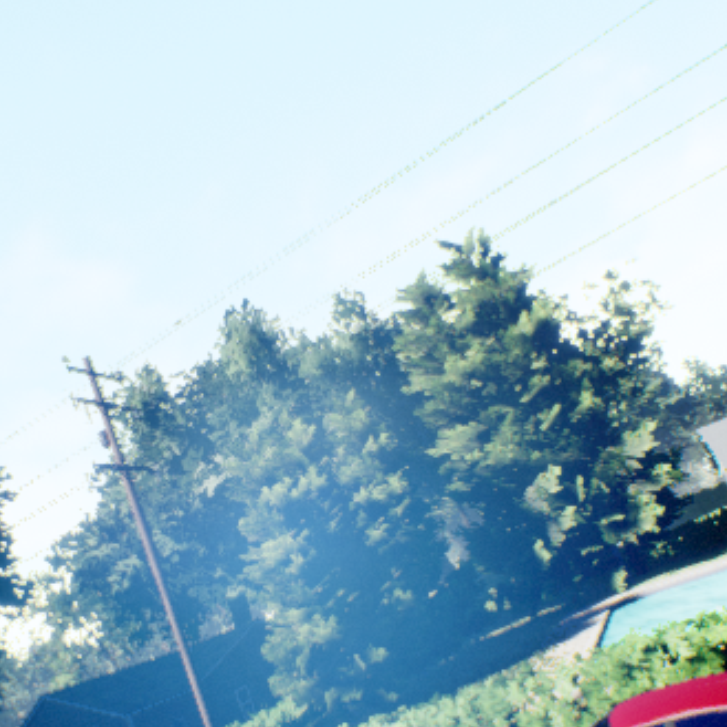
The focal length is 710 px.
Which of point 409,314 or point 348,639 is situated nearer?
point 348,639

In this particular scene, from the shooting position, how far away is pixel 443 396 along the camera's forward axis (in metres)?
47.2

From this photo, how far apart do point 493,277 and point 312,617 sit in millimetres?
30538

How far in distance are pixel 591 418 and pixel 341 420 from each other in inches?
608

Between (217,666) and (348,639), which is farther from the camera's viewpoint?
(217,666)

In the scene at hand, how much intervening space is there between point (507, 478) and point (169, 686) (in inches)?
954

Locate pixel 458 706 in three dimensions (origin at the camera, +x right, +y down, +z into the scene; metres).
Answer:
(1.83, 6.71, 13.42)

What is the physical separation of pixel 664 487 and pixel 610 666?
108 ft

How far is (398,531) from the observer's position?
4014 cm

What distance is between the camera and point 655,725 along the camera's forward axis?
8.46 metres

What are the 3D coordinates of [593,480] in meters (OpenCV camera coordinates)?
(12.66, 6.98, 42.18)

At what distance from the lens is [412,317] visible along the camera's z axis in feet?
165

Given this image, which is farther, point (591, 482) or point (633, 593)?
point (591, 482)

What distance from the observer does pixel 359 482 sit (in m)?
37.0

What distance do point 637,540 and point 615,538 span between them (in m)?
2.13

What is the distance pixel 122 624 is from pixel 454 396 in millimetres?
31160

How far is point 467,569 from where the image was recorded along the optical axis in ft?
136

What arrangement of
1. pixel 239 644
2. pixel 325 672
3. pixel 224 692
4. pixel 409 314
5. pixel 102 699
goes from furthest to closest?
1. pixel 409 314
2. pixel 239 644
3. pixel 224 692
4. pixel 102 699
5. pixel 325 672

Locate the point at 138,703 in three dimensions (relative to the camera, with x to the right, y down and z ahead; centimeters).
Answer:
(-1020, 1554, 2919)

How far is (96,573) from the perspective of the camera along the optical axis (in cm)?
4511

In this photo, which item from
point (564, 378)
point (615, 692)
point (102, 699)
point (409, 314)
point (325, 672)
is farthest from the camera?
point (409, 314)

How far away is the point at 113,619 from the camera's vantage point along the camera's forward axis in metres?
52.1

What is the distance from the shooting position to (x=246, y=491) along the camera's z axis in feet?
92.6
